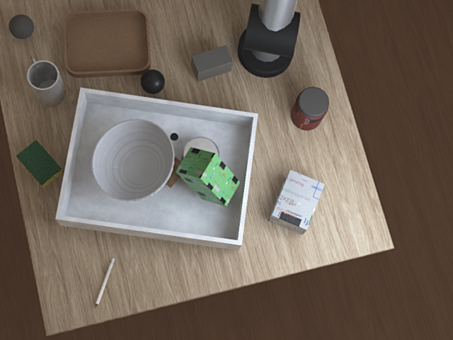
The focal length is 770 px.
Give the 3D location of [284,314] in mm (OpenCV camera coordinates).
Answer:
(188, 470, 2509)

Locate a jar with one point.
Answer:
(309, 108)

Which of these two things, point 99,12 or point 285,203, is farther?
point 99,12

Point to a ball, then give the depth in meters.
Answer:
[152,81], 1.747 meters

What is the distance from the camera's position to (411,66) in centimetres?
276.4

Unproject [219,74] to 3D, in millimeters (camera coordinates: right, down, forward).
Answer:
(-16, -227, 1817)

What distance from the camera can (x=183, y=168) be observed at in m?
1.64

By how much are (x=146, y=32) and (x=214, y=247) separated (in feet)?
1.77

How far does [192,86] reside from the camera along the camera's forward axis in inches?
71.25

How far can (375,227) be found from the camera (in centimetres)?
175.7

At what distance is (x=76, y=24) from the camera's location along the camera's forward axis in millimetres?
1824

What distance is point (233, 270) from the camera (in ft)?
5.61

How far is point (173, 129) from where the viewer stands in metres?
1.78

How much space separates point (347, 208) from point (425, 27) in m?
1.29

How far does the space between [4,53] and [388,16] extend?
152.7cm

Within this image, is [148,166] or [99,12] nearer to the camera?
[148,166]

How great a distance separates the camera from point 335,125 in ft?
5.95

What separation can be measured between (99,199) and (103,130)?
0.16 meters
